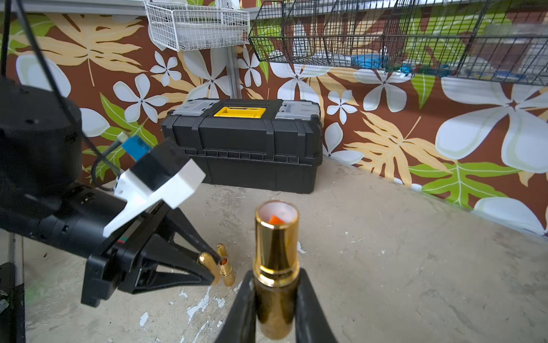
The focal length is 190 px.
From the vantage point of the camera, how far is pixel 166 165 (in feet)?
0.493

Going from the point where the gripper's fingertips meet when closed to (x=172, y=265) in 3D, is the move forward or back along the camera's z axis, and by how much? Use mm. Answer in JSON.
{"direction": "forward", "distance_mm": 89}

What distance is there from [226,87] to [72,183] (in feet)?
2.464

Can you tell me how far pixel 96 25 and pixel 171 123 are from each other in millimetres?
306

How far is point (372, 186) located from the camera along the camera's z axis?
20.80 inches

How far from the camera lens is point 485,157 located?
0.422 metres

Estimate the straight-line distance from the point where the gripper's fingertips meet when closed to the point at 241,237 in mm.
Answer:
332

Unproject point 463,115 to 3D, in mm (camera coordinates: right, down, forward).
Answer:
(417, -113, 418)

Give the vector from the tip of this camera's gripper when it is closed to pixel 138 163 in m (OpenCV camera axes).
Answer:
(-0.104, -0.056, 0.054)

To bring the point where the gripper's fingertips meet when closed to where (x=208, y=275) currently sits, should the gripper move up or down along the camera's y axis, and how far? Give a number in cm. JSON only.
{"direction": "down", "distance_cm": 5.4}

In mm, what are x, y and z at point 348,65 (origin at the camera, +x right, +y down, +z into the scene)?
(156, -203, 396)

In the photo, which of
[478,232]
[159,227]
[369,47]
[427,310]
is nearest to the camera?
[159,227]

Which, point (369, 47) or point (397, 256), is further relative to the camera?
point (369, 47)

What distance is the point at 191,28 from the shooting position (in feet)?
1.663

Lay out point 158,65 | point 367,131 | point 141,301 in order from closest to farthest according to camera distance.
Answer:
point 141,301 → point 367,131 → point 158,65

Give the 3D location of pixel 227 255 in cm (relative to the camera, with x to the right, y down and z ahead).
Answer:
(-9.0, 15.5, 37.9)

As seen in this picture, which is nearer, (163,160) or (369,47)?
(163,160)

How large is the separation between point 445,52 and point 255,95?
1.994 feet

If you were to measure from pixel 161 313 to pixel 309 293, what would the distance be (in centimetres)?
34.0

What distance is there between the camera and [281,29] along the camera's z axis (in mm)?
587

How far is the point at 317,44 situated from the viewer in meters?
0.546

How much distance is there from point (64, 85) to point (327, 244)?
722 millimetres

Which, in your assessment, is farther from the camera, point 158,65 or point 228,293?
point 158,65

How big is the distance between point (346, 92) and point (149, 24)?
59.2cm

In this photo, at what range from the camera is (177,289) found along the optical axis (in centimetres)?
33.0

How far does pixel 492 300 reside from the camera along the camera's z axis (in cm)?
30.2

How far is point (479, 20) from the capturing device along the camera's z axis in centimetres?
28.4
